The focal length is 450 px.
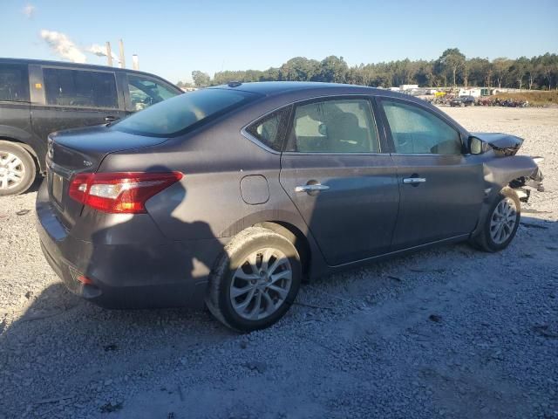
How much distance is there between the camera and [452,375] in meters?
2.76

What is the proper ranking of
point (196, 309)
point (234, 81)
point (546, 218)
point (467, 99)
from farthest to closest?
point (467, 99)
point (546, 218)
point (234, 81)
point (196, 309)

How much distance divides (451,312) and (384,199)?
3.45ft

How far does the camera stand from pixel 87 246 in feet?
8.64

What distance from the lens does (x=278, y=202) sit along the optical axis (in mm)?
3035

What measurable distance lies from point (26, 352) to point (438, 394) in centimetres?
256

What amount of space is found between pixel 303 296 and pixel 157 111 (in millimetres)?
1964

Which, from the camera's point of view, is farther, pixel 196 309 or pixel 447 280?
pixel 447 280

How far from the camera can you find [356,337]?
3.17 m

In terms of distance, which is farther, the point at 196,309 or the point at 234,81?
the point at 234,81

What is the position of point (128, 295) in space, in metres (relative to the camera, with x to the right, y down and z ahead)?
(-0.90, 0.52, 2.68)

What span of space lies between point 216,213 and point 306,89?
1.34 metres

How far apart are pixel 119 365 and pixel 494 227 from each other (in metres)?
3.95

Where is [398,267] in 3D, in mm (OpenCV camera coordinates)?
(1194, 577, 4441)

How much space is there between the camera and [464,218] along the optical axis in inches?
172

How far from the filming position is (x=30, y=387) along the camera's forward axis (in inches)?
99.7

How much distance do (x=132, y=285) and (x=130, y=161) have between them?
740mm

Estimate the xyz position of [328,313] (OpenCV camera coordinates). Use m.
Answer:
(0.39, 0.82, 3.49)

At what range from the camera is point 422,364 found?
9.42 feet

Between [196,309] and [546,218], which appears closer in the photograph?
[196,309]

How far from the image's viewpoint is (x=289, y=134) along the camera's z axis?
323 centimetres

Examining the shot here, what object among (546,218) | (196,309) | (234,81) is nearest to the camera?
(196,309)

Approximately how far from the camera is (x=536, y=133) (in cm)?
1850
